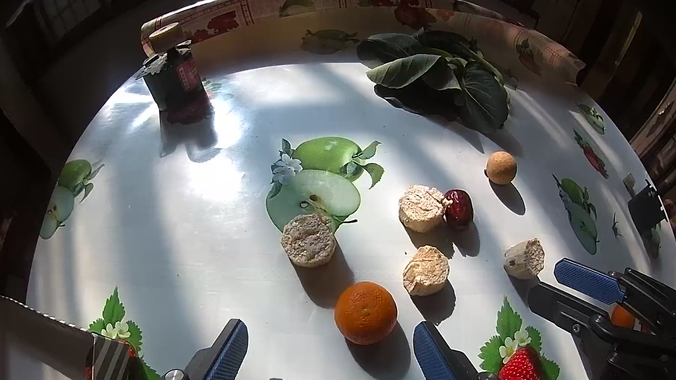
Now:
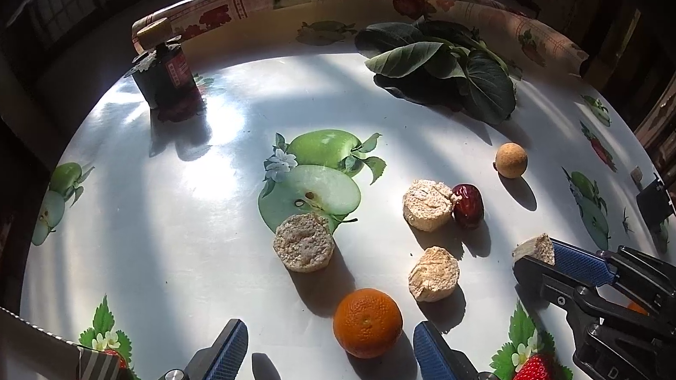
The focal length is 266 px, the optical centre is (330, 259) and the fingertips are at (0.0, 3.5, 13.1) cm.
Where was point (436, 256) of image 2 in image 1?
[428, 254]
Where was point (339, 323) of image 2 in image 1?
[340, 311]
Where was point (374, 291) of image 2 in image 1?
[372, 284]
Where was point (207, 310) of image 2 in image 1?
[217, 302]
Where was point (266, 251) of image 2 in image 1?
[274, 248]
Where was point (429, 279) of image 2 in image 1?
[421, 274]
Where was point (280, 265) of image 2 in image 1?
[286, 260]
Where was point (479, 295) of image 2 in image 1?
[468, 291]
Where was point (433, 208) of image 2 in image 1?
[426, 211]
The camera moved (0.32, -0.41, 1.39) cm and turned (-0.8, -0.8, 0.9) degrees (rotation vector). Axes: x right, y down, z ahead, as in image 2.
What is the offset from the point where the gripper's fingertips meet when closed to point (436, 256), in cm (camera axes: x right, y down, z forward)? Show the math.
Match in image 1: (428, 254)
Lens distortion: small
With the camera's turn undone = (428, 254) rotated by (0.8, 0.8, -0.9) degrees = (432, 249)
Shift in y = 249 − 256 = -7 px, too small to triangulate
Depth by eye ≈ 12.6 cm
Right of the camera ≈ 5.3 cm
Down from the camera ≈ -0.2 cm
From the fingertips = (right, down, depth) − fingertips = (5.3, -0.2, 12.6) − (0.0, 3.5, 13.1) = (5.3, -3.7, -0.5) cm
Between the fingers? no
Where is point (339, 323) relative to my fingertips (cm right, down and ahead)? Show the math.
Match in image 1: (340, 311)
Lens distortion: small
With the camera's turn undone = (340, 311) rotated by (0.8, 0.8, -0.9) degrees = (344, 307)
Shift in y = 307 − 323 = -16 px
Pixels from centre = 307 − 259 = 48 px
Depth = (focal length × move down − pixels from centre × move ahead) ÷ shift = (266 × (-0.41) − 48 × 1.39) ÷ (-16) = (-109.06 − 66.72) ÷ (-16) = -175.78 ÷ (-16) = 11.0 cm
Right of the camera = (x − centre x) × depth ÷ focal length = (339 − 330) × 11.0 ÷ 266 = 0.4 cm
Down from the camera = (y − centre y) × depth ÷ focal length = (323 − 259) × 11.0 ÷ 266 = 2.6 cm
From the fingertips = (right, down, depth) − fingertips = (0.4, 2.6, 11.0) − (0.0, 3.5, 13.1) = (0.4, -0.9, -2.1) cm
Between the fingers? maybe
